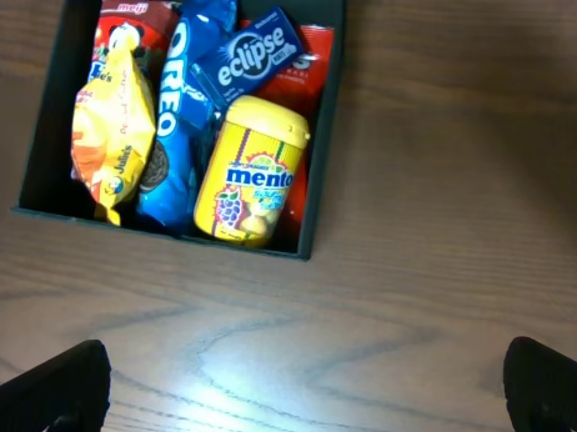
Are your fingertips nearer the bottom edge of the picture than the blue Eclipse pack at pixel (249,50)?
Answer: yes
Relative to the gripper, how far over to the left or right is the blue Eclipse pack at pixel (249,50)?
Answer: 4.2 centimeters to the left
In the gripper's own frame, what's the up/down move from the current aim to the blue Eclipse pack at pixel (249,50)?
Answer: 6.3 centimeters up
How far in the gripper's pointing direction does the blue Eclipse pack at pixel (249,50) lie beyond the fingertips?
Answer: 26.8 centimeters
